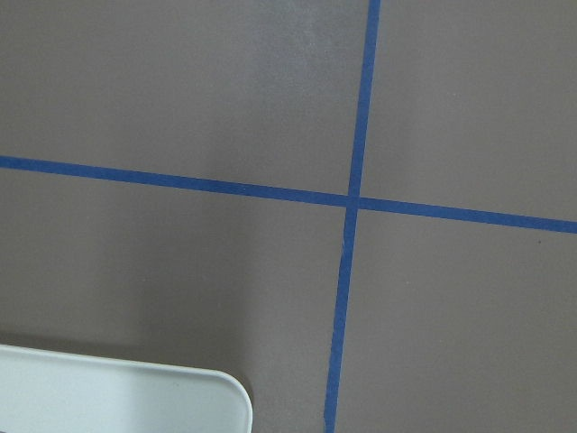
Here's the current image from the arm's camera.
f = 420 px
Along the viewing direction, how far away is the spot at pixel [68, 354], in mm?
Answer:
336mm
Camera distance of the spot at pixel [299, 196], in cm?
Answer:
35.6cm
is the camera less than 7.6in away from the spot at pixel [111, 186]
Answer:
no
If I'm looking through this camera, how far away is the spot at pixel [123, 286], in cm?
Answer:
34.9cm
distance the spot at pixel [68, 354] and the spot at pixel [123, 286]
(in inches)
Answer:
2.7in
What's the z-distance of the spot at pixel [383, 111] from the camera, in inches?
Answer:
14.2in
